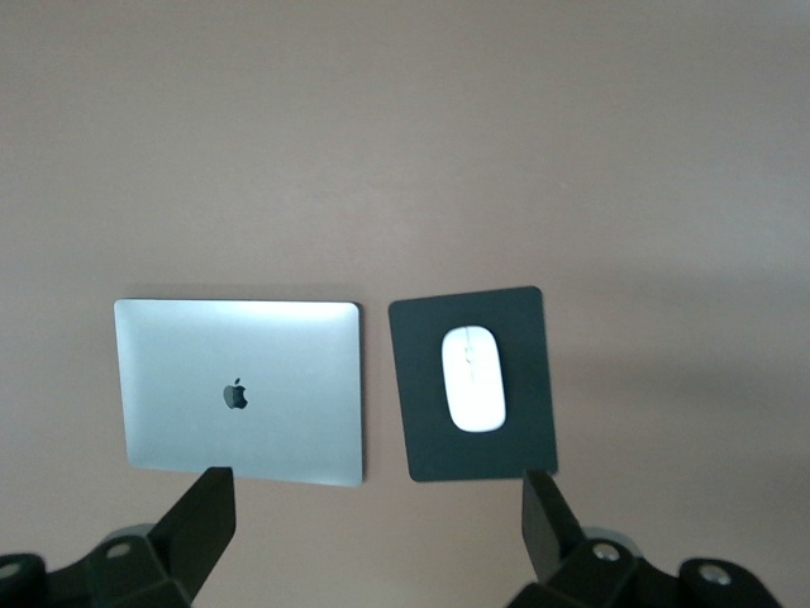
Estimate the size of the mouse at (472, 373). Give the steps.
True size ~ 11.3 cm
Edge pixels: (466, 327), (480, 433)
Size in the image = sqrt((480 - 466)**2 + (433 - 327)**2) = 107 px
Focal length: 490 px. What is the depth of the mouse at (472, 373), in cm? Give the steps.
Distance from the camera = focal length * true size / size in the image = 490 * 11.3 / 107 = 51.7 cm
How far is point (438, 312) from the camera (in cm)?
52.9
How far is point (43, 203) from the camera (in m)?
0.594
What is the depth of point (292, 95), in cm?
52.6
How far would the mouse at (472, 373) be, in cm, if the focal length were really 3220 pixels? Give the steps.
Distance from the camera = focal length * true size / size in the image = 3220 * 11.3 / 107 = 340.1 cm
